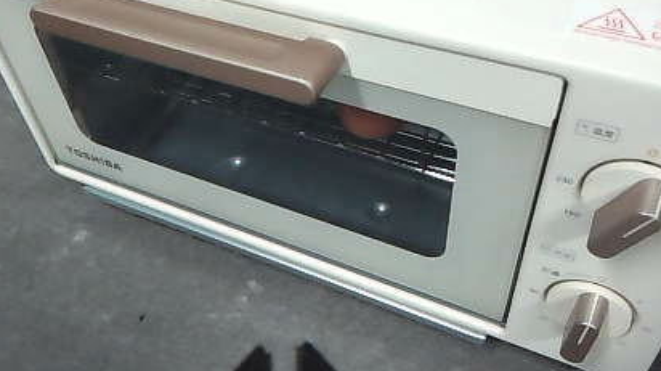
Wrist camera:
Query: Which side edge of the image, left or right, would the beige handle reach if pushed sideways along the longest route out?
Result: right
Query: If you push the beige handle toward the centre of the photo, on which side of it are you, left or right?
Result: left
